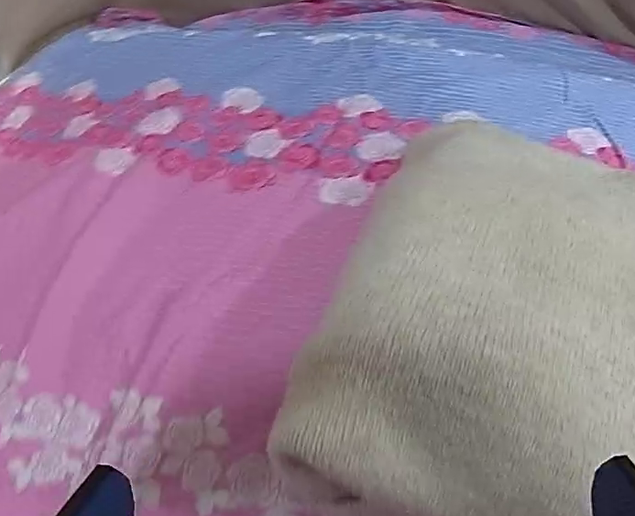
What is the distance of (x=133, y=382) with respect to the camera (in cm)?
27.4

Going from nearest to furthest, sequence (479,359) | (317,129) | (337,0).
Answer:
1. (479,359)
2. (317,129)
3. (337,0)

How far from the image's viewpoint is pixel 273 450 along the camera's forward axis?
0.19 m

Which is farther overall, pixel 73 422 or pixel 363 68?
pixel 363 68

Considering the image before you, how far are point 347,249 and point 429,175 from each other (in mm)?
75

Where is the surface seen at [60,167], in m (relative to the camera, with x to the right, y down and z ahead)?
(-0.204, -0.074, 0.410)

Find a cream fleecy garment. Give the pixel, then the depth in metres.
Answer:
(533, 335), 0.194 metres

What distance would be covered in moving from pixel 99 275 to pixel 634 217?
302 mm

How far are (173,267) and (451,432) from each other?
0.20 meters

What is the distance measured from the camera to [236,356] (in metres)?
0.28

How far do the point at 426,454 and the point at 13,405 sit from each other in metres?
0.22

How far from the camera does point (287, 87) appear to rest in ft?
1.52

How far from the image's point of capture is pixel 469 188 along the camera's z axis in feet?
0.86

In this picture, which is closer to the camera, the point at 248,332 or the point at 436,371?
the point at 436,371

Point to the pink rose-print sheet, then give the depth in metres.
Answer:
(67, 273), 0.330 metres

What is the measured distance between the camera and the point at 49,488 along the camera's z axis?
0.23 metres

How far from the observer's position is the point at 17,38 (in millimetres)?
529

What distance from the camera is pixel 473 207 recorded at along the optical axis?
250 mm

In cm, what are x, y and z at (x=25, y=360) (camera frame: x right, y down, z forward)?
(-16.7, 5.5, 28.7)
